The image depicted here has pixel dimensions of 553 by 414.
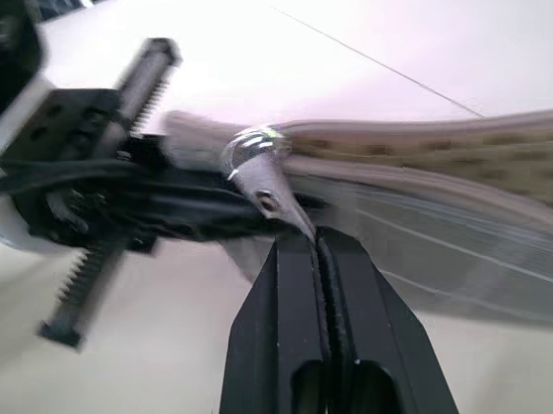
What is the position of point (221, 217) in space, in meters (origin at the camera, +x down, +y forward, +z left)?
(0.003, 0.109, 0.015)

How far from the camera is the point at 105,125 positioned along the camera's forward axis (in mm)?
128

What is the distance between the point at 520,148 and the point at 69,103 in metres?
0.130

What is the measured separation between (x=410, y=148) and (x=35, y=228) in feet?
0.397

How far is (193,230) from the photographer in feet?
0.385

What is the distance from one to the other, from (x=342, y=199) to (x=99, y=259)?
8.4 cm

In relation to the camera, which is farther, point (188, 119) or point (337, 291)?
point (188, 119)

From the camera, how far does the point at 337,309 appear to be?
67 millimetres

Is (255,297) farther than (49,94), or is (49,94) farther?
(49,94)

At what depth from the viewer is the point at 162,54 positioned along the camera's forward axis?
0.155 m

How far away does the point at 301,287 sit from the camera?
0.069 meters

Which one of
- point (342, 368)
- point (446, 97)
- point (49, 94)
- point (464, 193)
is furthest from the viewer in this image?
point (446, 97)

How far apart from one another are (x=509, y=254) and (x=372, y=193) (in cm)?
4.1

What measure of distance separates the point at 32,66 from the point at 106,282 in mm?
72

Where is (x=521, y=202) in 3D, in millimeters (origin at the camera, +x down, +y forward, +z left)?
(-1, 90, -56)

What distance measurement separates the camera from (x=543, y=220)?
9.1 centimetres

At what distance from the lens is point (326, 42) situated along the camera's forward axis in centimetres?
39.9

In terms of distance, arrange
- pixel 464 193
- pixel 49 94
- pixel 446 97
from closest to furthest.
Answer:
pixel 464 193 < pixel 49 94 < pixel 446 97

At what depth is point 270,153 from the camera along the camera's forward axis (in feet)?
0.289

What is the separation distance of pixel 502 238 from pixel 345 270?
49mm

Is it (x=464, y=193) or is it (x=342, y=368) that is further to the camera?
(x=464, y=193)

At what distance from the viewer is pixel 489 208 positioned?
3.55 inches

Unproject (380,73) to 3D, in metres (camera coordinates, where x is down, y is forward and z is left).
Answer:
(-0.118, 0.348, -0.092)
